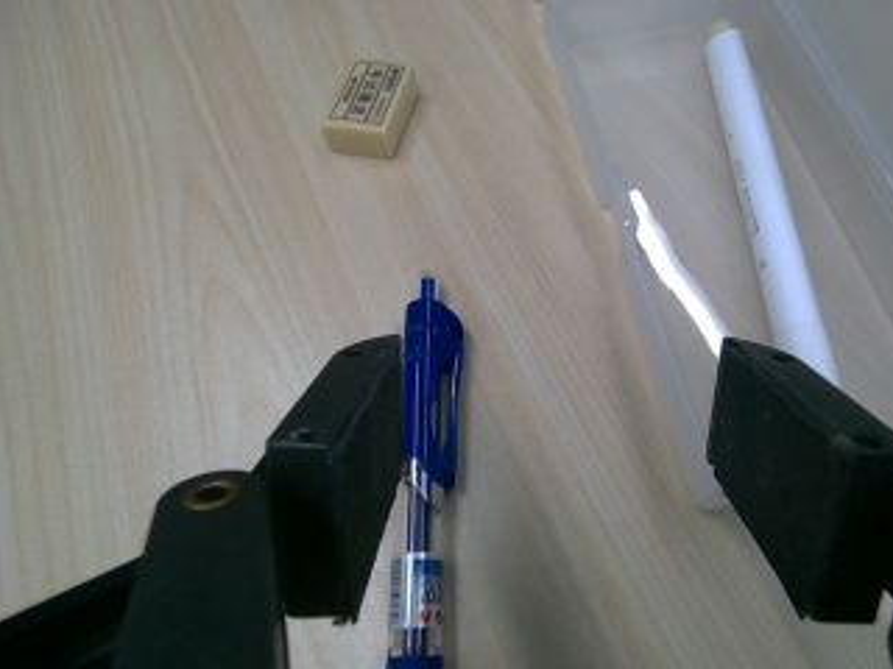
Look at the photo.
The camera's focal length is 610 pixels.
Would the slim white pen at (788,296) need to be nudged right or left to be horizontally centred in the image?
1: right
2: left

2

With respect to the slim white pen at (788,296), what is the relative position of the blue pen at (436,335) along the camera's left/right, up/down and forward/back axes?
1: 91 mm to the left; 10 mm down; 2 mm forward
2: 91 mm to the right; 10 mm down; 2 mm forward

1

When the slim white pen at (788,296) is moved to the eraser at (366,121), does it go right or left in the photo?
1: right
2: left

2

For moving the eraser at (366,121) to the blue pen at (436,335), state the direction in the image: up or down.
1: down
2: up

1

